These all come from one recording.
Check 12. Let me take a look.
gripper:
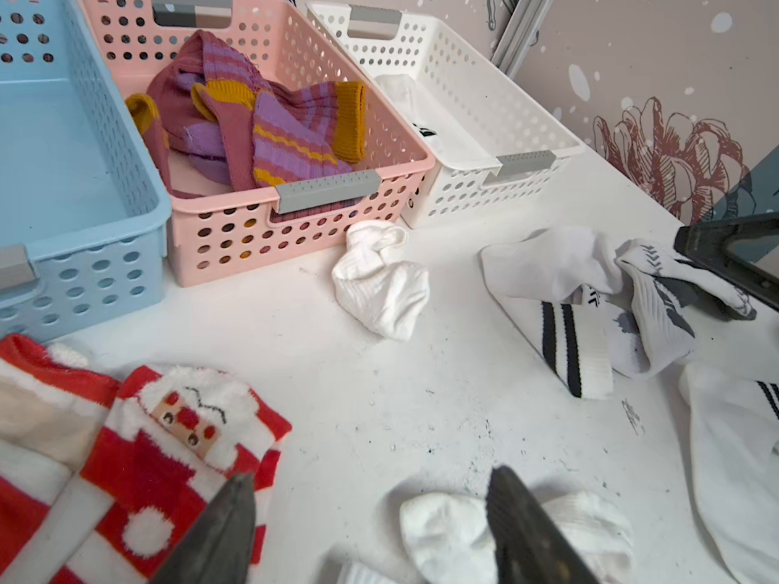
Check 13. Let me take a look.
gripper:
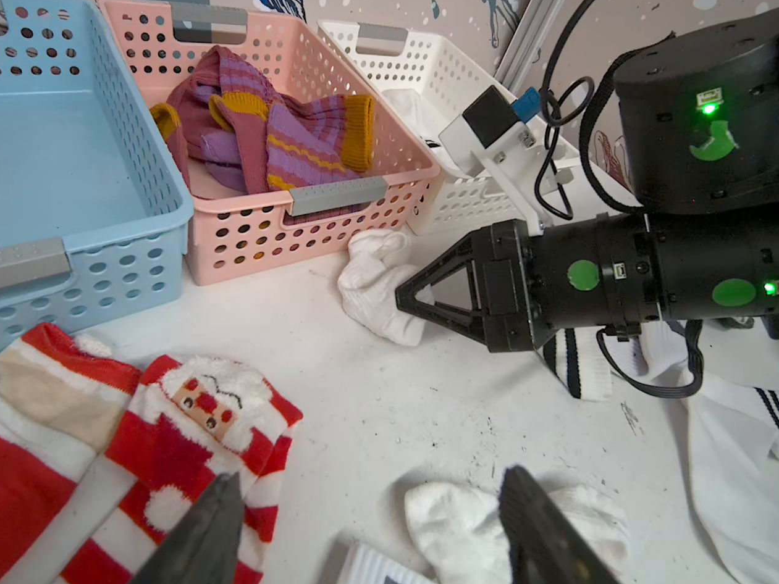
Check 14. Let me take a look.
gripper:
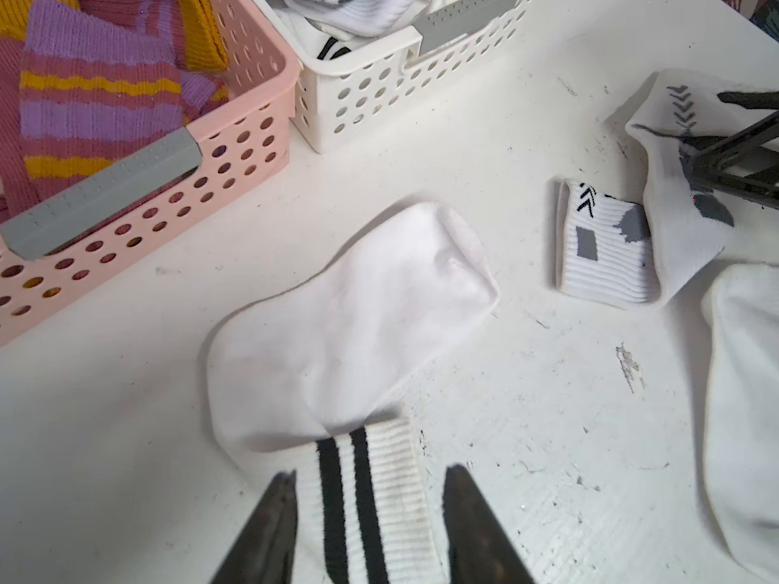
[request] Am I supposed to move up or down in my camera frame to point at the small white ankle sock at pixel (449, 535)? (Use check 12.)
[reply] down
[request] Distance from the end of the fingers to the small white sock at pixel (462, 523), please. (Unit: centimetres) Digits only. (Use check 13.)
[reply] 16.5
